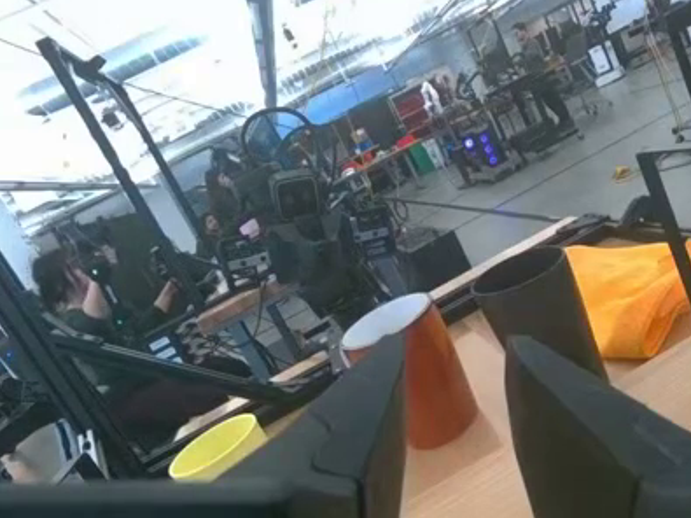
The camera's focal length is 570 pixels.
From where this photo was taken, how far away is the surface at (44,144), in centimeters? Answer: 419.6 cm
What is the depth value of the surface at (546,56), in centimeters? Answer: 408.3 cm
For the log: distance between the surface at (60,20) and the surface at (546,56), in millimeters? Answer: 3481 mm
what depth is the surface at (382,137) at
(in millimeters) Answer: 4335 mm
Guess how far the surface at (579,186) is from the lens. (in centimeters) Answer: 340.3 cm
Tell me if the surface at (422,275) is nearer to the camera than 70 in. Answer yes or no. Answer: No
